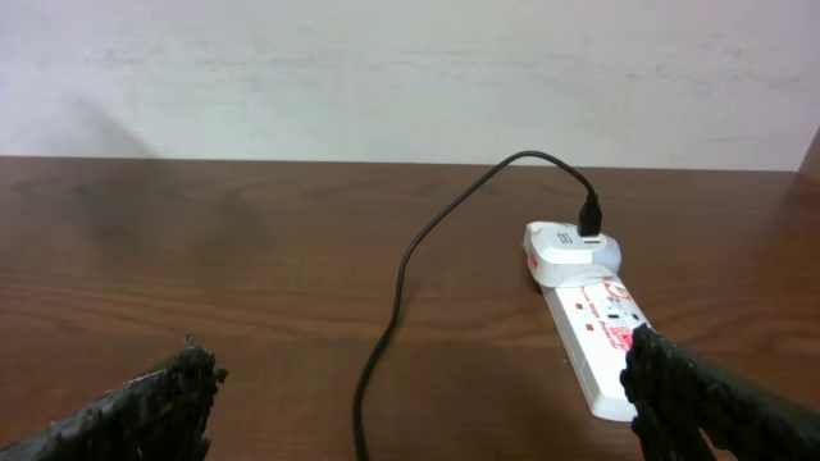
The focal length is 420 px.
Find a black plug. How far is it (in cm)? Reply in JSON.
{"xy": [591, 215], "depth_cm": 33.2}
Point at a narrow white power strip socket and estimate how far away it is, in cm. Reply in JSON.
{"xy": [596, 313], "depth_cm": 31.2}
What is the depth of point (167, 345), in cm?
31.8
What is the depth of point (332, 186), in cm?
55.2
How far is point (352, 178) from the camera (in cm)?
57.2
